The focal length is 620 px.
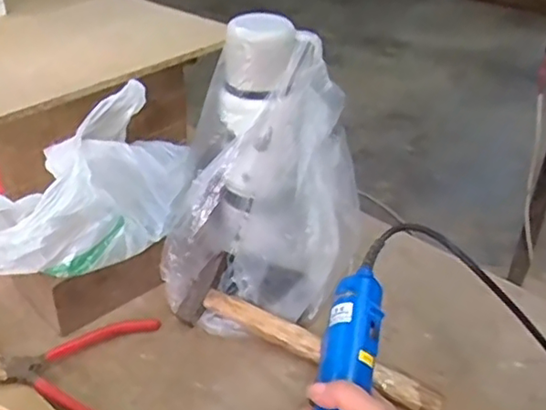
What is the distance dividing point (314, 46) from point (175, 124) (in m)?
0.223

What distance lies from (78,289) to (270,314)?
176 mm

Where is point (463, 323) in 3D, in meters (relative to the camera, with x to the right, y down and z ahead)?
(0.182, 0.114, 0.597)

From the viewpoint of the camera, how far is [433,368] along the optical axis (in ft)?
1.852

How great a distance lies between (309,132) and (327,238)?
0.096 meters

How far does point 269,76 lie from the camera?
20.70 inches

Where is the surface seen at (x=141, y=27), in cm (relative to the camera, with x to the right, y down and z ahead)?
(-15.0, -20.1, 69.9)

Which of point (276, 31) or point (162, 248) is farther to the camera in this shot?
point (162, 248)

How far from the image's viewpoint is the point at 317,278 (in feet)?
1.860

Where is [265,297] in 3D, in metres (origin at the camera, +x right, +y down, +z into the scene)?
(-0.007, 0.084, 0.564)

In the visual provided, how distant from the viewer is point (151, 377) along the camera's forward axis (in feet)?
1.750

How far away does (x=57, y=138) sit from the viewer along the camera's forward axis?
596 millimetres

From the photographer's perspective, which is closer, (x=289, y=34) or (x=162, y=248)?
(x=289, y=34)

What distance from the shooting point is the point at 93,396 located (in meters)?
0.508

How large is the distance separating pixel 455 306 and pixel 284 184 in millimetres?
220

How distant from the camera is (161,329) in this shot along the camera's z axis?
57.8 cm

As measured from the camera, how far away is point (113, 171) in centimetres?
54.6

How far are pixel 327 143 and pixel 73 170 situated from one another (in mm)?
219

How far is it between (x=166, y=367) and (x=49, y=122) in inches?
9.99

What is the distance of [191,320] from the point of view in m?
0.576
